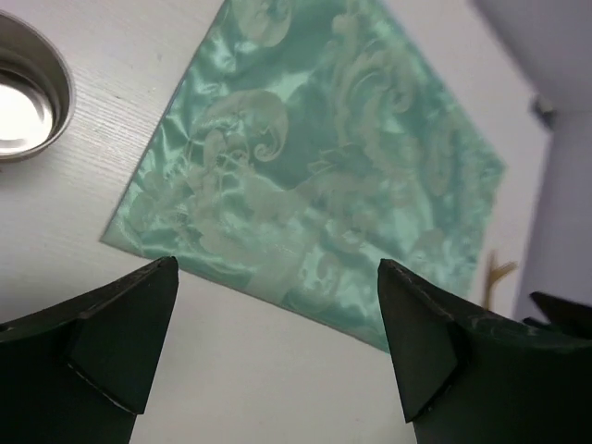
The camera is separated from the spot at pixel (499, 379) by 2.5 in.
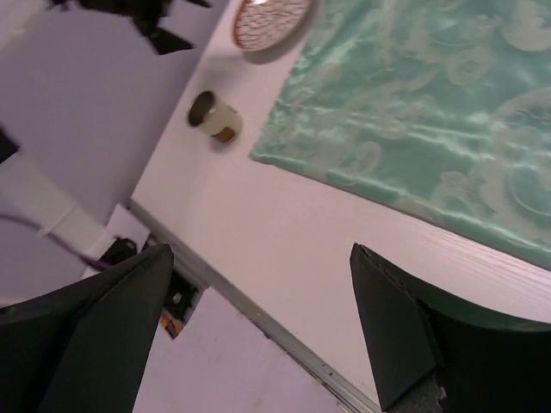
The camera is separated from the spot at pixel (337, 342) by 17.0 in.
